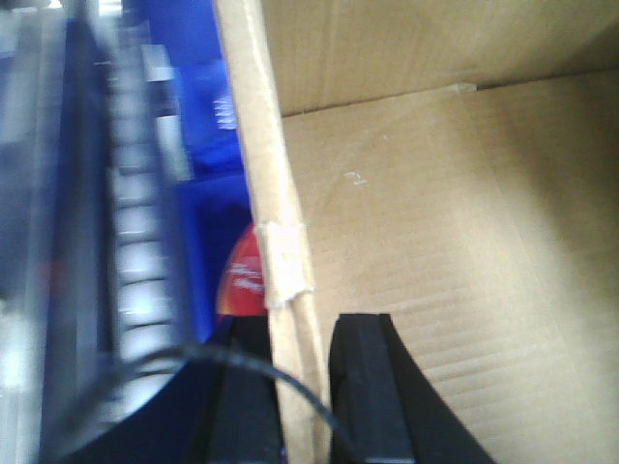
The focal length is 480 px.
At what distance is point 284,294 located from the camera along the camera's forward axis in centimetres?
9.2

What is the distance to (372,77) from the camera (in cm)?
31.1

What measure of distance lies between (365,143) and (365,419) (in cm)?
27.1

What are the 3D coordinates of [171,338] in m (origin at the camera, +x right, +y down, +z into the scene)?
(-0.098, 0.099, 0.371)

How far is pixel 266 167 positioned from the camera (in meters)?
0.10

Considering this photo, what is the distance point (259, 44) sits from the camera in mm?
109

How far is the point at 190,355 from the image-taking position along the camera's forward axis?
90 millimetres

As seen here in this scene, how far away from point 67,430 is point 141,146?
0.836ft

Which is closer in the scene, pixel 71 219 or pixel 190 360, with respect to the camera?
pixel 190 360

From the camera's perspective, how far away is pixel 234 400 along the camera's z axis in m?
0.08

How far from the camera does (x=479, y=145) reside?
337 mm

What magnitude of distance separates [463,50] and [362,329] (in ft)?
0.83

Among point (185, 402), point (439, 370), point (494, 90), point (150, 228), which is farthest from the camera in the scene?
point (150, 228)

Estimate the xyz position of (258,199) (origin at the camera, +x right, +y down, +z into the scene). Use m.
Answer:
(-0.008, -0.002, 0.098)

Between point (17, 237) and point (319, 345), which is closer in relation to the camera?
point (319, 345)

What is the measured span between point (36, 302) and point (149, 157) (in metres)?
0.17

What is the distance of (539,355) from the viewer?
11.42 inches

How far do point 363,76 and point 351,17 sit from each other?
5.8cm

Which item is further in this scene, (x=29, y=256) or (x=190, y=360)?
(x=29, y=256)

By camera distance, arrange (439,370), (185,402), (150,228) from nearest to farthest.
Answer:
1. (185,402)
2. (439,370)
3. (150,228)

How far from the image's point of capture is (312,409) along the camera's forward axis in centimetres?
8.4

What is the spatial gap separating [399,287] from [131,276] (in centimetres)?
22.2

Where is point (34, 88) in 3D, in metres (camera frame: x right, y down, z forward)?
(-0.257, -0.119, 0.468)
